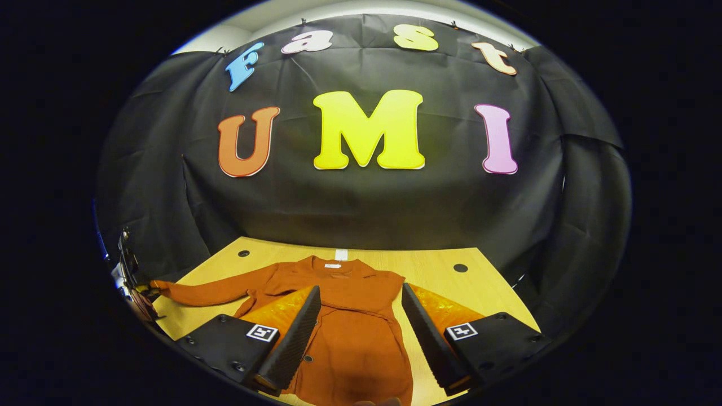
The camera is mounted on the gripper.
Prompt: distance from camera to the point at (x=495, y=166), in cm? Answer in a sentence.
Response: The point at (x=495, y=166) appears at a camera distance of 50.5 cm.

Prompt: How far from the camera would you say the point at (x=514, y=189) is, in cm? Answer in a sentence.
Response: From the lens, the point at (x=514, y=189) is about 51.8 cm away.

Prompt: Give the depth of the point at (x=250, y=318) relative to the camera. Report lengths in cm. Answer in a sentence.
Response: The range from the camera to the point at (x=250, y=318) is 7.7 cm.

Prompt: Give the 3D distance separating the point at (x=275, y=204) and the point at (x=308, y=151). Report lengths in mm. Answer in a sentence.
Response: In the real scene, the point at (x=275, y=204) and the point at (x=308, y=151) are separated by 250 mm, point to point.

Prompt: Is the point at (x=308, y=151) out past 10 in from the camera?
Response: Yes

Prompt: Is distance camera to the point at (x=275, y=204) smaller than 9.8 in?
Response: No

